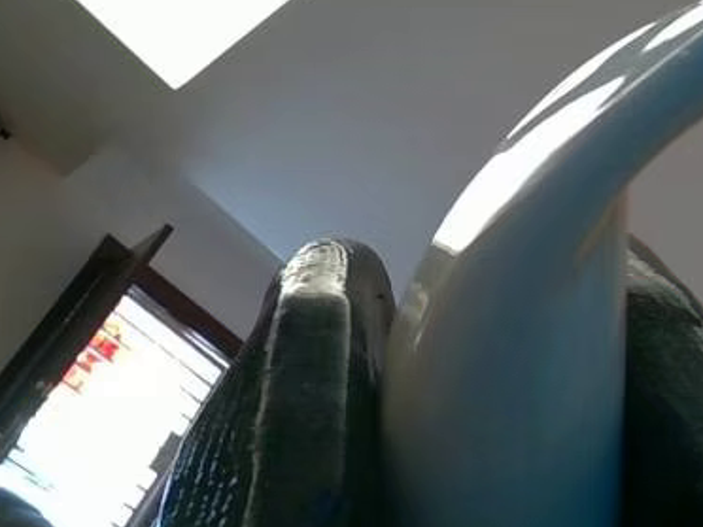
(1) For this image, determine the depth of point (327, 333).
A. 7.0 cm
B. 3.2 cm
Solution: A
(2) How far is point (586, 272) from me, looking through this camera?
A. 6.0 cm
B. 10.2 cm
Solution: A
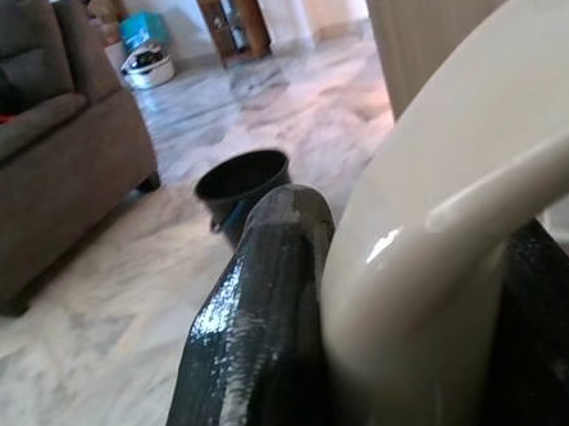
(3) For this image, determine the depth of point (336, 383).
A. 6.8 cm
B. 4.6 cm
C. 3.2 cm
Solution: A
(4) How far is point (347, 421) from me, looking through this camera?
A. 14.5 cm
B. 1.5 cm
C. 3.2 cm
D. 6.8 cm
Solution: D
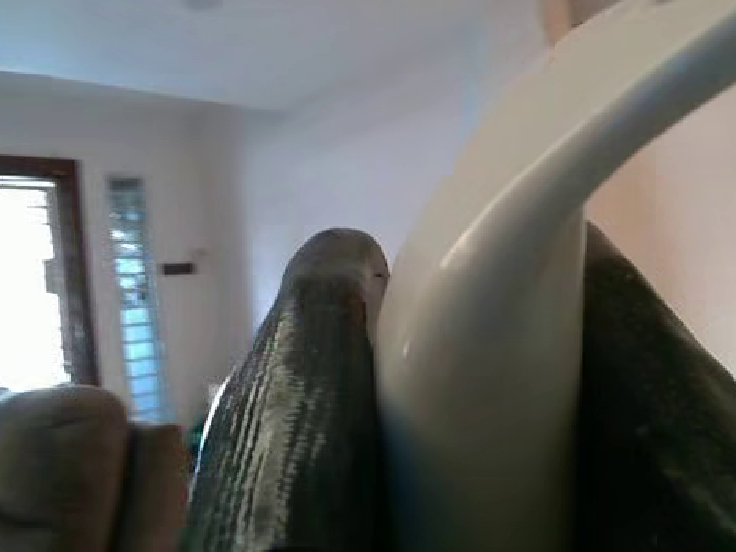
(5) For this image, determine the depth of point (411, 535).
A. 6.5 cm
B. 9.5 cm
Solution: A
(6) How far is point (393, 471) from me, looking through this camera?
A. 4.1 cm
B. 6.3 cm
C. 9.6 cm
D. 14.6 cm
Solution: B
